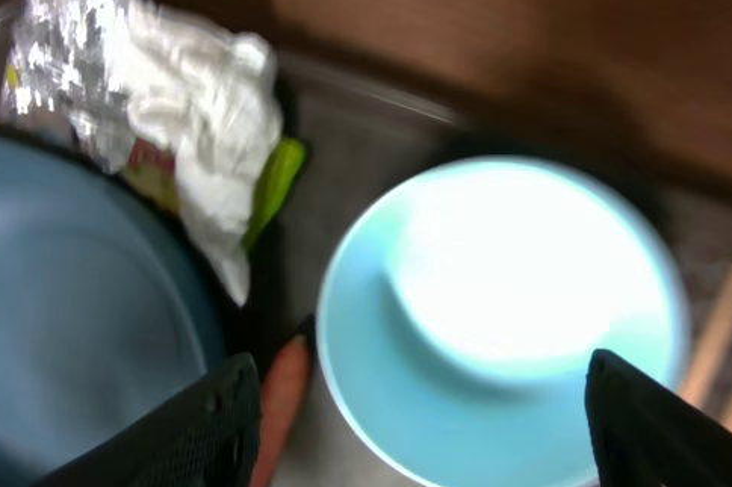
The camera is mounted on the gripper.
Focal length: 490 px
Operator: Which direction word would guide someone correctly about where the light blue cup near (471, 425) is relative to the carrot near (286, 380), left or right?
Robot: Right.
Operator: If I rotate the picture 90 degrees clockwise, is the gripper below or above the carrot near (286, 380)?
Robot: Below.
